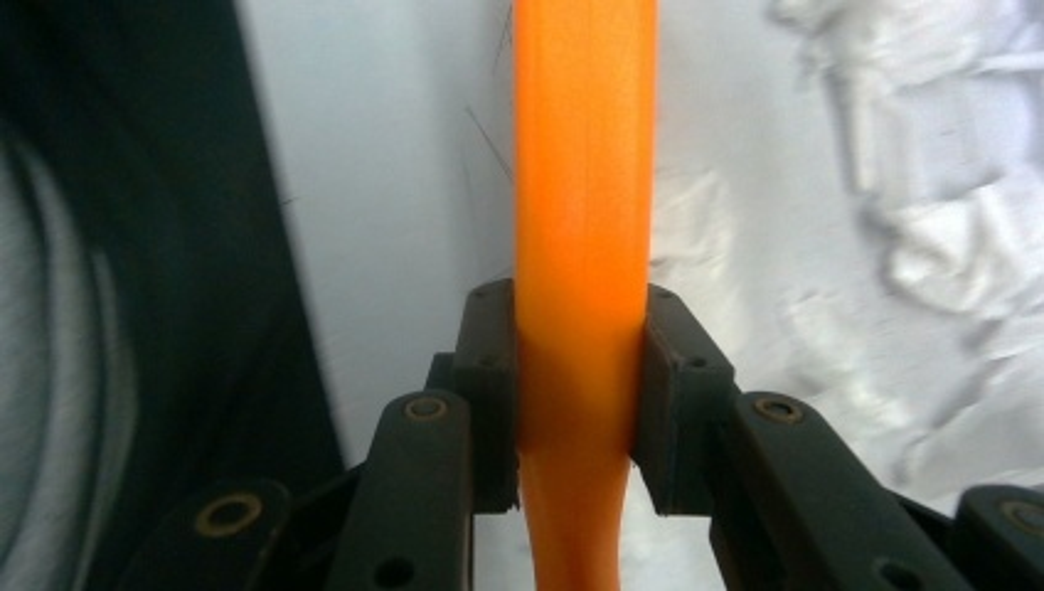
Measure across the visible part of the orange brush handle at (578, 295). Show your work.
Real span ≈ 2.1 cm
Edge pixels: (518, 295), (643, 295)
Apparent span = 643 − 518 = 125 px
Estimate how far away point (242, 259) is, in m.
0.17
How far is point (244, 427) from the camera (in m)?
0.17
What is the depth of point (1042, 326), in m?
0.15
